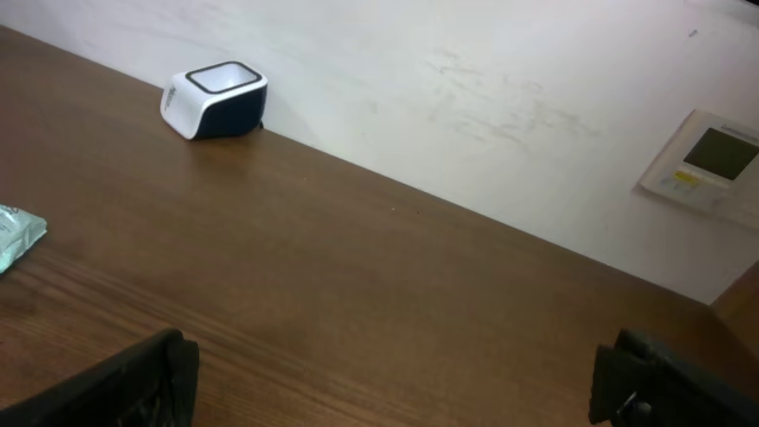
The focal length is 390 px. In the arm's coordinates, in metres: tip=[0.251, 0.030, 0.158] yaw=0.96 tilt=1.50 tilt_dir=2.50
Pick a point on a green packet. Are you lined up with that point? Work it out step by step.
Green packet: at (21, 225)
Going straight down, the gripper lands: below the image
Gap right in the image ≈ -0.215 m
Gap up in the image ≈ 0.162 m
Image right, in the arm's axes = (cos(yaw), sin(yaw)) = (cos(0.96), sin(0.96)) = (0.574, 0.819)
Image up, in the arm's axes = (-sin(yaw), cos(yaw)) = (-0.819, 0.574)
Move = gap right · image right + gap up · image up = -0.215 · (0.574, 0.819) + 0.162 · (-0.819, 0.574) = (-0.256, -0.083) m
New position = tip + move = (0.251, 0.030) + (-0.256, -0.083) = (-0.005, -0.053) m
Length of the move = √((-0.256)² + (-0.083)²) = 0.269 m
Lined up (within 0.02 m)? 0.269 ≥ 0.02, so no
